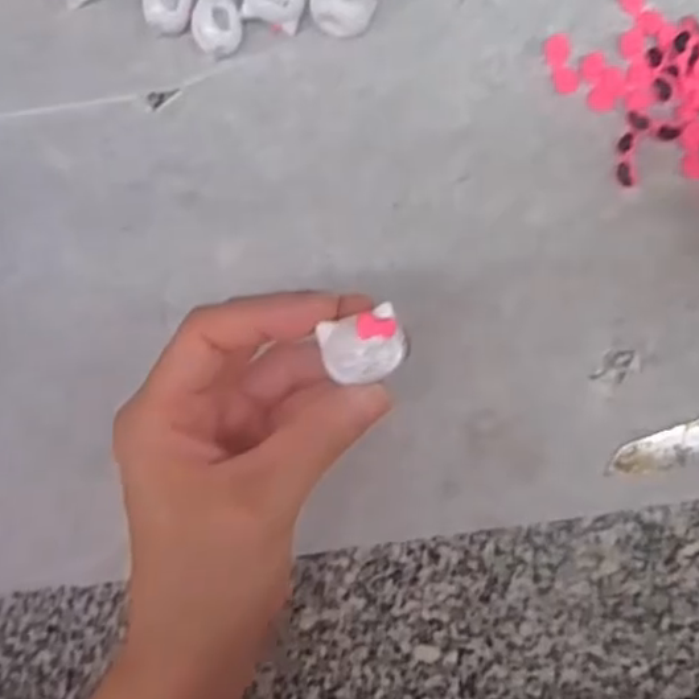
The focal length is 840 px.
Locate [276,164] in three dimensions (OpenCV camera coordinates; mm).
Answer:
(-32, -81, 366)

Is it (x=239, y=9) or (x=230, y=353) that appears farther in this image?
(x=239, y=9)

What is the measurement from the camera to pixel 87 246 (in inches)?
14.73

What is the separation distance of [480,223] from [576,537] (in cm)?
13.9

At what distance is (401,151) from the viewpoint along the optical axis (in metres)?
0.359

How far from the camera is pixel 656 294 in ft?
1.141

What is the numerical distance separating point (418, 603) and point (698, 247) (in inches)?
7.54

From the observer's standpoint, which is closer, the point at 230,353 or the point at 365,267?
the point at 230,353

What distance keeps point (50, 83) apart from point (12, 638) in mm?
251

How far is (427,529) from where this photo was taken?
1.178 feet

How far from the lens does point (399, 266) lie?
0.358 m

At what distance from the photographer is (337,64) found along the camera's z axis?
361 millimetres

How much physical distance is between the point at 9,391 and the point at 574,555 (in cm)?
26.2

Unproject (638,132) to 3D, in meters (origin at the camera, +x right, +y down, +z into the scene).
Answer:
(0.121, -0.091, 0.347)

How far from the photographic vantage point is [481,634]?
1.169 ft

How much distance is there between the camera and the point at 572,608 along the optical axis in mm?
354

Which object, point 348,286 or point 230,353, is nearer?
point 230,353

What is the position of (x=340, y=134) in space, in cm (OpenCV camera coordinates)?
(-0.4, -9.3, 36.2)

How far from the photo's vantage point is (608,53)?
0.349 meters

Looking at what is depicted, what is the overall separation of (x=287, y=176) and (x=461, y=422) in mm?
131

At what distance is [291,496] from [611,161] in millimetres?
203
